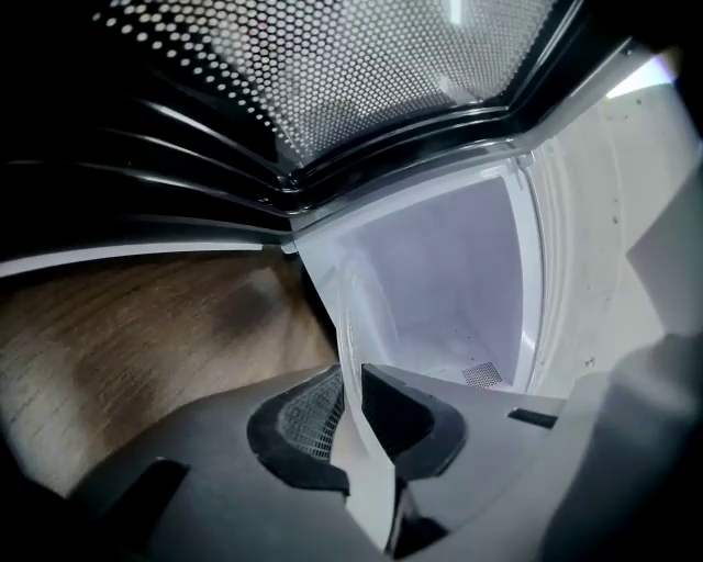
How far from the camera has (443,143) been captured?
0.227ft

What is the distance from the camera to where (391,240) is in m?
0.393

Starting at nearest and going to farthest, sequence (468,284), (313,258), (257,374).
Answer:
(257,374) < (313,258) < (468,284)

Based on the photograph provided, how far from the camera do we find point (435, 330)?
36.8 cm

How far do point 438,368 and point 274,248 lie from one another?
33.1 cm

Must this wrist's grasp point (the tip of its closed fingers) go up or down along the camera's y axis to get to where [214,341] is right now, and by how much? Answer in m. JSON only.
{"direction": "up", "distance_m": 0.019}

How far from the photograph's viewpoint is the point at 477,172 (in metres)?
0.102

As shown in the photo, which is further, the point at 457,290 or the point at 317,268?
the point at 457,290

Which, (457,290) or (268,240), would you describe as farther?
(457,290)

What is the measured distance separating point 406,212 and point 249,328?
37.9 centimetres

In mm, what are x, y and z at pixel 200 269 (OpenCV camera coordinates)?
(-91, -8, 80)

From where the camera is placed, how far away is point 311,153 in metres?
0.067

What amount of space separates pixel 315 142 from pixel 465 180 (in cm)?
12.3

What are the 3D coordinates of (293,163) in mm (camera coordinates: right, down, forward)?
(-28, -59, 69)

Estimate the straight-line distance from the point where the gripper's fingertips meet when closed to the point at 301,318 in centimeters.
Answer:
8.0

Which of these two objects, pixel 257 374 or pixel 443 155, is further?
pixel 257 374

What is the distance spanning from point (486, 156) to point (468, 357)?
315 millimetres

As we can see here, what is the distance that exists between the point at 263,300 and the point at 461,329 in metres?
0.391

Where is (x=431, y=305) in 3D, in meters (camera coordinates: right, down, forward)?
(0.214, 0.060, 0.415)

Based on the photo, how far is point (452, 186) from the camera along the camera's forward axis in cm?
11.5

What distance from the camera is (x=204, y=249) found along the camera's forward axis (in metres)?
0.075

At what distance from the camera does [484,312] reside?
0.913ft

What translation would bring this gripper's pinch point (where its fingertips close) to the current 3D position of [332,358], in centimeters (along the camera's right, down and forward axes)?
(-3.0, 3.8, 8.1)

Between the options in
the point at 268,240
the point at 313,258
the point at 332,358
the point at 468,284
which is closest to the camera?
the point at 268,240

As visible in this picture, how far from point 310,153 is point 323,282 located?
0.387 feet

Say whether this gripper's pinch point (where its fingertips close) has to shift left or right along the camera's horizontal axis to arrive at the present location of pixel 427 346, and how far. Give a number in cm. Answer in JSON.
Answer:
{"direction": "right", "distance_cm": 16.3}

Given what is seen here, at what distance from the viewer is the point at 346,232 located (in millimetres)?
148
